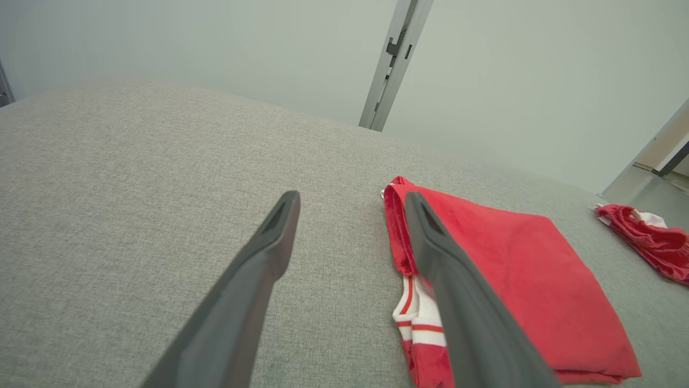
Is point [263, 142] farther from the camera than point [308, 264], or is it the other way around?
point [263, 142]
Find the real distance, not the image one, between point [243, 109] and point [189, 160].
0.161 m
Distance, point [599, 103] to point [263, 142]?
1.031 m
Next: point [620, 124] or point [324, 244], which is closer to the camera?
point [324, 244]
Which is nearer to us in this shot, point [599, 103] or point [189, 160]?
point [189, 160]
